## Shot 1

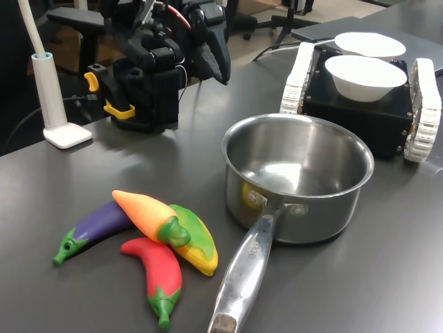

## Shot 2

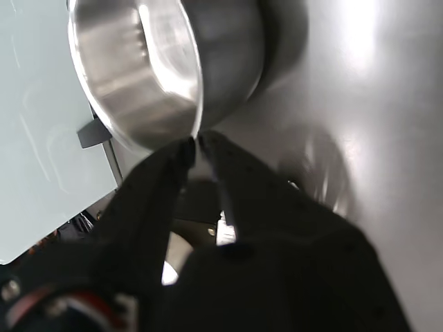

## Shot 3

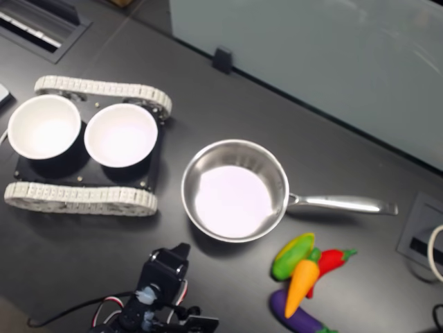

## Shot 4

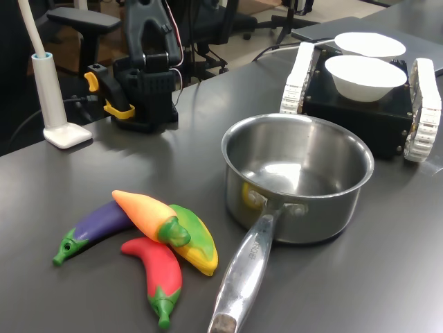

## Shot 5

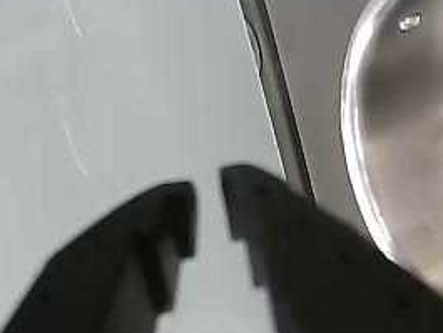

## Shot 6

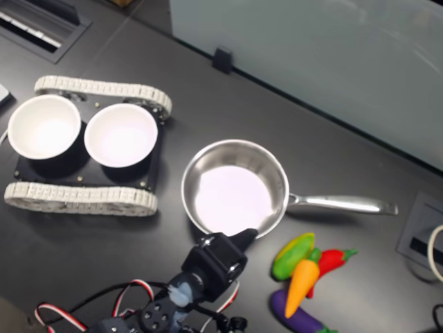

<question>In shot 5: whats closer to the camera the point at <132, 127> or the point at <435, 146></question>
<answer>the point at <435, 146></answer>
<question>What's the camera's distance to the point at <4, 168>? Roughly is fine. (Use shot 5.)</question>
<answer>520 millimetres</answer>
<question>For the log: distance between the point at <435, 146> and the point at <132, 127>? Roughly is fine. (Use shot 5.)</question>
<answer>247 millimetres</answer>
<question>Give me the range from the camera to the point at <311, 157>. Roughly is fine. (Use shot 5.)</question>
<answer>615 millimetres</answer>
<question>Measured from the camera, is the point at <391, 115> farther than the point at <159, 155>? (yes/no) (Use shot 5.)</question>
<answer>no</answer>
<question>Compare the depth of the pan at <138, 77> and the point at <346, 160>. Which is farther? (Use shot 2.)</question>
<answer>the pan at <138, 77></answer>
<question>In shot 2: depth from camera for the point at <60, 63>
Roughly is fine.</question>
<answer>468 millimetres</answer>
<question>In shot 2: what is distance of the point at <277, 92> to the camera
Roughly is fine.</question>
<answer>267 millimetres</answer>
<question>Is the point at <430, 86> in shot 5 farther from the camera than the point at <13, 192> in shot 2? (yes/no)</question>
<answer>no</answer>
